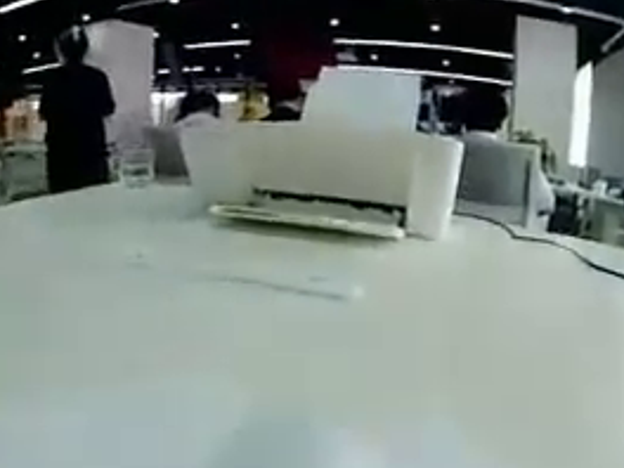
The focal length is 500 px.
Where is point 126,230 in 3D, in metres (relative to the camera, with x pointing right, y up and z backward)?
(-0.246, 0.010, -0.634)

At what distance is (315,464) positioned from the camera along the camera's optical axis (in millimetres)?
195

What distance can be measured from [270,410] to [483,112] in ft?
6.726

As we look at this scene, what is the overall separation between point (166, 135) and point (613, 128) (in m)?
4.938

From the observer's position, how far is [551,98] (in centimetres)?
487.2

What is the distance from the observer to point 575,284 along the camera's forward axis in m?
0.538

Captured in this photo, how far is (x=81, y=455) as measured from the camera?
7.23 inches

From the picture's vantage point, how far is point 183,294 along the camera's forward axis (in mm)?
402

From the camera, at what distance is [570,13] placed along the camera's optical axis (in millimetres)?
4414

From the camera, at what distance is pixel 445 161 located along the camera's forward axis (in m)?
0.650

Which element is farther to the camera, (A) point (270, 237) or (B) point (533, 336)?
(A) point (270, 237)

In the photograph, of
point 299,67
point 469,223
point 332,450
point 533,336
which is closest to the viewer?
point 332,450

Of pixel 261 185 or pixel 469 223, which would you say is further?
pixel 469 223

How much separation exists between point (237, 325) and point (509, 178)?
187.9cm

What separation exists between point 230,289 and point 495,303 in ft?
0.790

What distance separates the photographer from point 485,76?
5.684 m

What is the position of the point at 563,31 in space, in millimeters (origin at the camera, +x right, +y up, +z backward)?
(2787, 2348, -4738)

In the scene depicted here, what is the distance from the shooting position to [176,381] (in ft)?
0.844

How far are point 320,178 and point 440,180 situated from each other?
0.601 ft

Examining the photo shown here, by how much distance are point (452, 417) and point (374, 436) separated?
49mm

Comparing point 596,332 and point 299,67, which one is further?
point 299,67

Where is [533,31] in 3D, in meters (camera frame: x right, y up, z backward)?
(2.426, 2.306, -4.814)

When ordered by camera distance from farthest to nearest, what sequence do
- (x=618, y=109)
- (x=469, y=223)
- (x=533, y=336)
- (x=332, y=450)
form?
(x=618, y=109) → (x=469, y=223) → (x=533, y=336) → (x=332, y=450)
